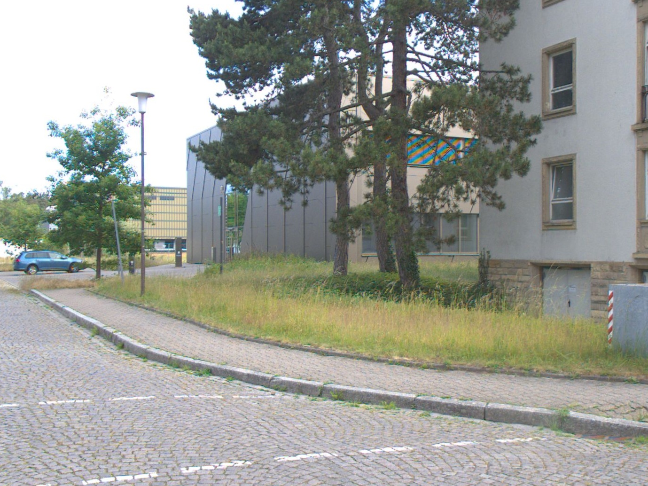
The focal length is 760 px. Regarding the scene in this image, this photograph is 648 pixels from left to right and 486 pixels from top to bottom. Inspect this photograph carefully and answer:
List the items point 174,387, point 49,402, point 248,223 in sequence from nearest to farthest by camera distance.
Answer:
point 49,402
point 174,387
point 248,223

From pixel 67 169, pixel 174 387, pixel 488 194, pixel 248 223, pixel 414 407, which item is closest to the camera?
pixel 414 407

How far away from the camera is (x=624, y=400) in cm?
790

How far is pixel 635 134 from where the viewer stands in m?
22.1

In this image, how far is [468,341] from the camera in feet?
34.6

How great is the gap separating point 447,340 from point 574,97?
51.2 feet

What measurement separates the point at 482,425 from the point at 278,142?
48.9 ft

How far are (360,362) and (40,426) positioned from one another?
480 centimetres

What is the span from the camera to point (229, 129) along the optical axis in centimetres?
2247

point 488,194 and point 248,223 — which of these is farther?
point 248,223

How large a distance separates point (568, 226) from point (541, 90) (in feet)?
14.9

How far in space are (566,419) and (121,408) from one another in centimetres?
447

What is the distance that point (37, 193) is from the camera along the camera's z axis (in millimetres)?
30785

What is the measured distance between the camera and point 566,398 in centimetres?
807

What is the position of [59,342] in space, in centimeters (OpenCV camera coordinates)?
(-461, 165, 1329)

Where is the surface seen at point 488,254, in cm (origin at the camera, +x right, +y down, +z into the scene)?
(604, 38, 2775)

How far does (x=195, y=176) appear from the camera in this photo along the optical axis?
6126 cm

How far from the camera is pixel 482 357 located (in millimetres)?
9912

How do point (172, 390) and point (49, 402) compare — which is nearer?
point (49, 402)

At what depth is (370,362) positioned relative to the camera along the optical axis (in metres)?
10.5

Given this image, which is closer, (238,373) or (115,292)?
(238,373)

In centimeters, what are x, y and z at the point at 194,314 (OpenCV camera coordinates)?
(-266, 140, 1555)

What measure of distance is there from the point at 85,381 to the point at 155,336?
12.9 ft
